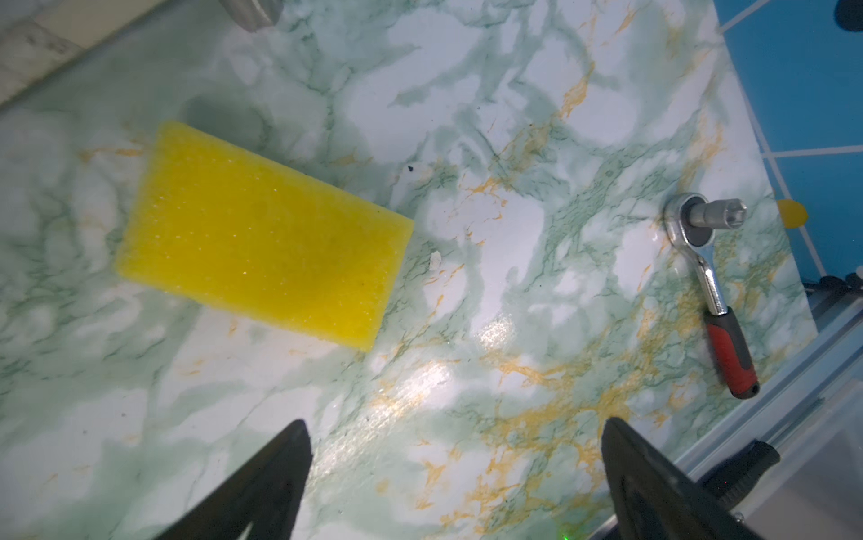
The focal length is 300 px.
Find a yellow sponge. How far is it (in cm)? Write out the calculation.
Position in the image: (247, 237)
Endpoints: (240, 313), (289, 169)
Apparent span = sqrt((289 - 240)**2 + (313 - 169)**2) = 152 px
Actual span ~ 6.7 cm
Distance = focal length * actual span / apparent span = 300 * 6.7 / 152 = 13.2 cm
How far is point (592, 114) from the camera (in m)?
0.189
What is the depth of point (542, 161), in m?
0.185
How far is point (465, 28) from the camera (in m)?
0.168
